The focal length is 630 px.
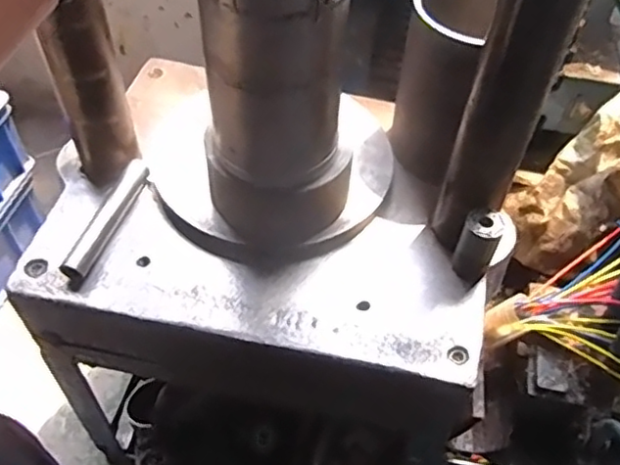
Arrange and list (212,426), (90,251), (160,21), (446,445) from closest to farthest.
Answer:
(90,251) < (446,445) < (212,426) < (160,21)

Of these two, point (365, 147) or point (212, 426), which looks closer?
point (365, 147)

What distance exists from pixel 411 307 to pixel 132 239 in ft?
0.963

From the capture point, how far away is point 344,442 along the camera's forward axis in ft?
2.963

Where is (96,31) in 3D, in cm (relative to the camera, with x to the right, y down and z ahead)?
(-18.9, -17.8, 59.4)

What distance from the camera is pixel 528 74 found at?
50.8cm

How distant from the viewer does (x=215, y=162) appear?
2.021ft

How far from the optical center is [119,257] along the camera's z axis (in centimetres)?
64.9

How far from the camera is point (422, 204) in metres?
0.703

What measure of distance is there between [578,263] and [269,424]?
1.479 ft

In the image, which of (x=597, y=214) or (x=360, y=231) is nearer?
(x=360, y=231)

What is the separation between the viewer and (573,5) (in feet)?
1.511

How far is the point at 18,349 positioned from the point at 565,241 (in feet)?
2.999

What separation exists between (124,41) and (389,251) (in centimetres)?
84.5

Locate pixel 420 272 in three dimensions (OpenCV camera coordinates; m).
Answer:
(0.115, 0.042, 0.649)

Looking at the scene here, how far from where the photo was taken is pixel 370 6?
2.805 feet

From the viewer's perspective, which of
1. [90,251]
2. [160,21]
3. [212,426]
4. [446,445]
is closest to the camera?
[90,251]

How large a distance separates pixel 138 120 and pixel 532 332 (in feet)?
1.711

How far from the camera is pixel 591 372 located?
2.175 feet

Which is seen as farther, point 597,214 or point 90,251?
point 597,214

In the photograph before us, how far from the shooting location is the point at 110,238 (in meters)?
0.653

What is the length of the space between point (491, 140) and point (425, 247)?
149mm

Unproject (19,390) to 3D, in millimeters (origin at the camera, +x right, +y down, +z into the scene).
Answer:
(-496, 273, 1107)
